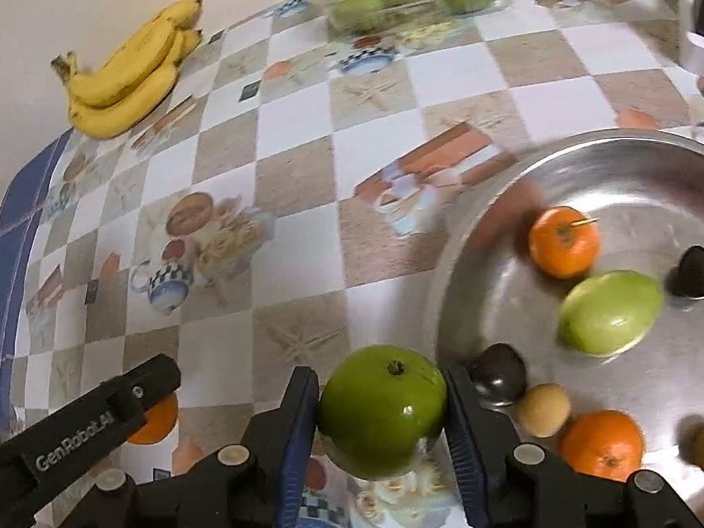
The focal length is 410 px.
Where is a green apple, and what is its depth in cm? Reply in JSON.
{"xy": [382, 419], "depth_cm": 9.4}
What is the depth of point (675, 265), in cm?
18.6
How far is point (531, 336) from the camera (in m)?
0.202
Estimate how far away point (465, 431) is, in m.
0.085
